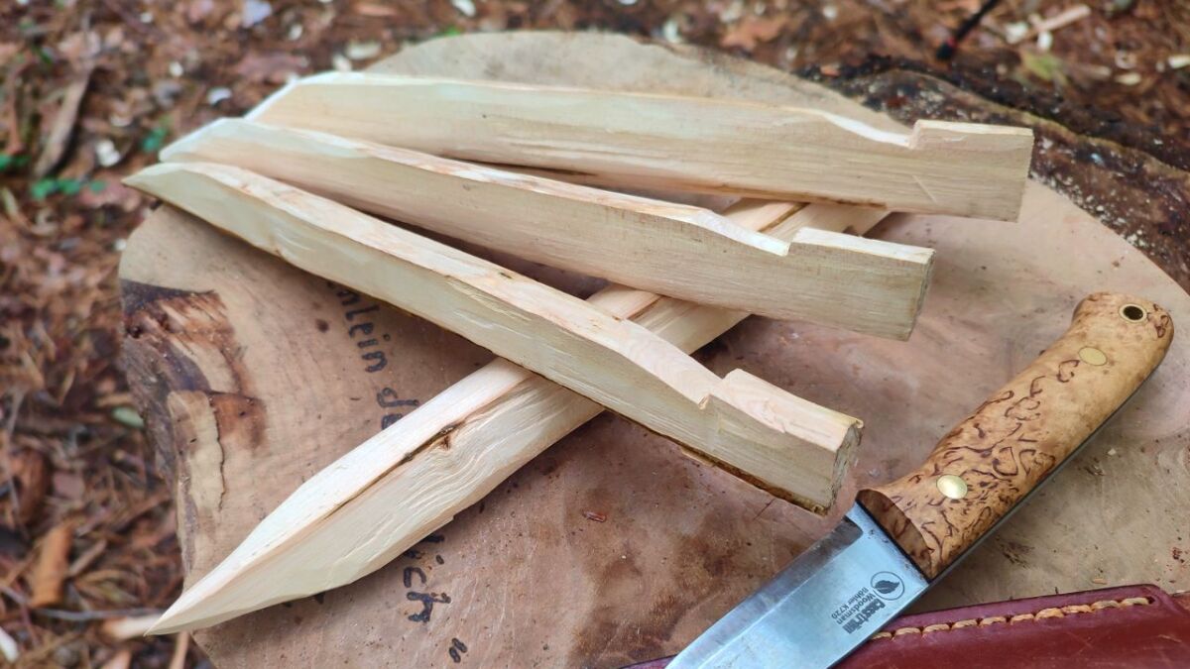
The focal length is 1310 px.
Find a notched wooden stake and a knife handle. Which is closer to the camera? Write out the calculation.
Notched wooden stake: at (671, 138), depth ≈ 44.6 cm
Knife handle: at (1023, 431), depth ≈ 38.1 cm
Comparison: 38.1 < 44.6
Closer: knife handle
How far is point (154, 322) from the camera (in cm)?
45.4
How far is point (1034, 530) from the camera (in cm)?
39.8
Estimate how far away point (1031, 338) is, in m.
0.440
